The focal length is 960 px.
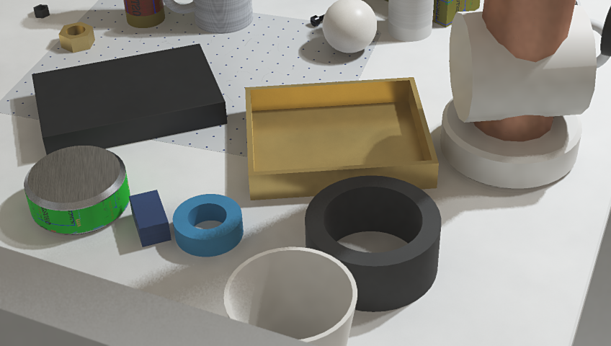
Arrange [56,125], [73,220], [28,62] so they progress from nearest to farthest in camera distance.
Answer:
[73,220] → [56,125] → [28,62]

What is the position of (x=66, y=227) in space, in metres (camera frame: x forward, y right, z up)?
(0.789, -0.196, -0.045)

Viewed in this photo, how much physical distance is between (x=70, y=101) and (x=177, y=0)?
25.4 centimetres

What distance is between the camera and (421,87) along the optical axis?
956 mm

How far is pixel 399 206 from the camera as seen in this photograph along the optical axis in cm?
76.5

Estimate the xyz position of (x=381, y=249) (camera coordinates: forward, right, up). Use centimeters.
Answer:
(77.5, 6.1, -6.2)

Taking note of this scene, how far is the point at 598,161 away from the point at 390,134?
0.188 m

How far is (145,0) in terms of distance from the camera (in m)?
1.040

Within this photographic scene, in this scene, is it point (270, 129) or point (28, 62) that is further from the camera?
point (28, 62)

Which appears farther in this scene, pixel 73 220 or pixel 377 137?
pixel 377 137

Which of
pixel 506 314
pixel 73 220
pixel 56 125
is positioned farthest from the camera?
pixel 56 125

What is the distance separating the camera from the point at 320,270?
651mm

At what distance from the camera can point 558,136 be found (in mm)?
829

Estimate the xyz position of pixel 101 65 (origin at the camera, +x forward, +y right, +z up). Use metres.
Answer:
(0.952, -0.202, 0.106)

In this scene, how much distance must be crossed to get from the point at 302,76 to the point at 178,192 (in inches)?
8.25

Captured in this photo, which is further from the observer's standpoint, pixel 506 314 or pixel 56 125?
pixel 56 125

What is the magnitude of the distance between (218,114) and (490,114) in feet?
0.850

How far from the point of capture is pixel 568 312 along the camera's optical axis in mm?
717

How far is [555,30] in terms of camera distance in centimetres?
75.5

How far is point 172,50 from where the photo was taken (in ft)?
3.189

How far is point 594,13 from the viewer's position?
106.0cm

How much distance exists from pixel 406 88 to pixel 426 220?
0.226 m

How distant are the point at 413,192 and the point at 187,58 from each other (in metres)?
0.314
